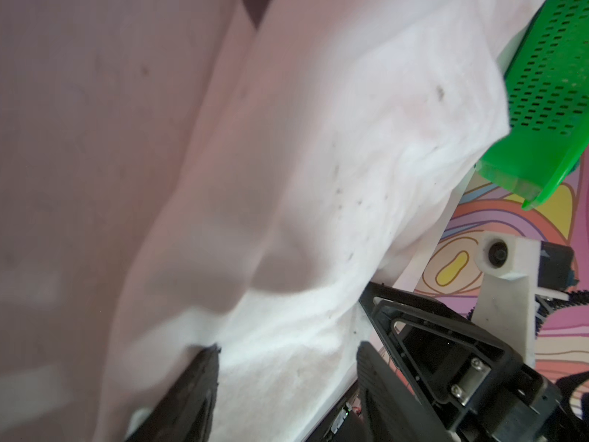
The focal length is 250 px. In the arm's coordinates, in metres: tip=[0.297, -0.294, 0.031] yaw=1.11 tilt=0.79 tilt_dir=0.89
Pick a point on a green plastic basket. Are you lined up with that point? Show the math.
Green plastic basket: pixel (573, 68)
Where the gripper would land if lowered straight down: (254, 328)
Offset right in the image ≈ 0.396 m
Offset up in the image ≈ 0.066 m
Image right, in the arm's axes = (cos(yaw), sin(yaw)) = (cos(1.11), sin(1.11)) = (0.445, 0.896)
Image up, in the arm's axes = (-sin(yaw), cos(yaw)) = (-0.896, 0.445)
Move = offset right * image right + offset up * image up = 0.396 * (0.445, 0.896) + 0.066 * (-0.896, 0.445) = (0.117, 0.384) m
Target = tip + move = (0.297, -0.294) + (0.117, 0.384) = (0.414, 0.090) m
Distance to move = sqrt(0.117^2 + 0.384^2) = 0.401 m
Lined up (within 0.02 m)? 0.401 >= 0.02, so no
